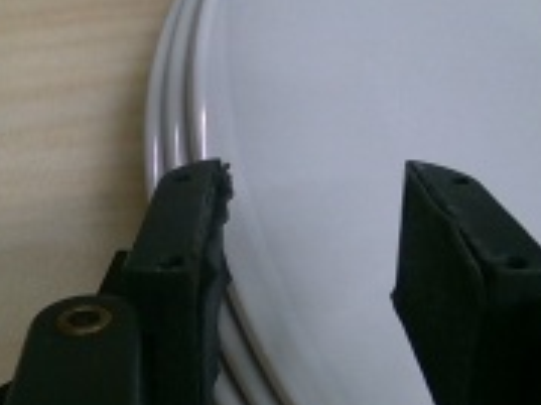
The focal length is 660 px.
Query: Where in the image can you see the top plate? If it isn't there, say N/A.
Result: (463, 49)
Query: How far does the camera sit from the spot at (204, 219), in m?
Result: 0.088 m
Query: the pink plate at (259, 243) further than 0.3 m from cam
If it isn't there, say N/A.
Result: N/A
